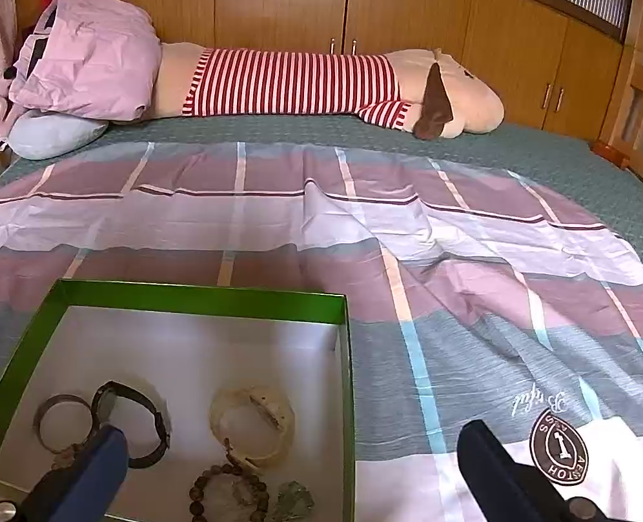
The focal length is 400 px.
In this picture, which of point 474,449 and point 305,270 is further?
point 305,270

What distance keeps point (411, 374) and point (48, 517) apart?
0.346 metres

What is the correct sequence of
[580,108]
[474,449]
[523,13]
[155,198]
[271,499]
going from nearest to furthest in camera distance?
1. [474,449]
2. [271,499]
3. [155,198]
4. [523,13]
5. [580,108]

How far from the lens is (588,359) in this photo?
14.92 inches

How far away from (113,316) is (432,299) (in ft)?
1.088

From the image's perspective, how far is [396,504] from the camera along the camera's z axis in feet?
0.853

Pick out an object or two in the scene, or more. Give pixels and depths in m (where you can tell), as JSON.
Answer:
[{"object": "silver bangle", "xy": [61, 422]}, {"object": "shallow green box", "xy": [197, 293], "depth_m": 0.333}, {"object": "black band", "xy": [133, 416]}, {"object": "cream bracelet", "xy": [252, 421]}, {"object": "dark bead bracelet", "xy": [229, 498]}]

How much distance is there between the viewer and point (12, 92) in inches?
24.88

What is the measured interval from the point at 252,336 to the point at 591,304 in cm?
46.6

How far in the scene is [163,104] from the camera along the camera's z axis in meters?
0.872

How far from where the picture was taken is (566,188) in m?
0.820

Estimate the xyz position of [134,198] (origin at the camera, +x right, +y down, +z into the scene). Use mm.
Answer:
(-294, -107, 580)

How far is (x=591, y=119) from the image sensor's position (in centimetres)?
121.8

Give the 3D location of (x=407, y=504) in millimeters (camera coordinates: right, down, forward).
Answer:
(70, 184, 260)

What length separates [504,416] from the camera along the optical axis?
329mm

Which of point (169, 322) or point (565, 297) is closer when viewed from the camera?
point (169, 322)

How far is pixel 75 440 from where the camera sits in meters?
0.265

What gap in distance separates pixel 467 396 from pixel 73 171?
760 millimetres
